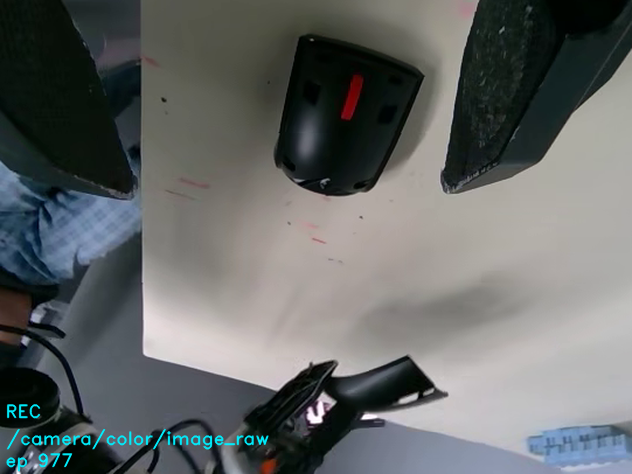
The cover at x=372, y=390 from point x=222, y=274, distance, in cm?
16.9 centimetres

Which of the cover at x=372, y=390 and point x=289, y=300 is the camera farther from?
Point x=289, y=300

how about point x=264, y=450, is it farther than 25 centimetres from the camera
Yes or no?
Yes

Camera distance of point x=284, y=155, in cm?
23.9 centimetres

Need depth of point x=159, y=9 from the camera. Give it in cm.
20.4 centimetres

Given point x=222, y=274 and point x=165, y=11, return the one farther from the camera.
Point x=222, y=274

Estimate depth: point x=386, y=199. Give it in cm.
29.0 centimetres

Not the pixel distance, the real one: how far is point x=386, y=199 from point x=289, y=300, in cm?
19.1 centimetres

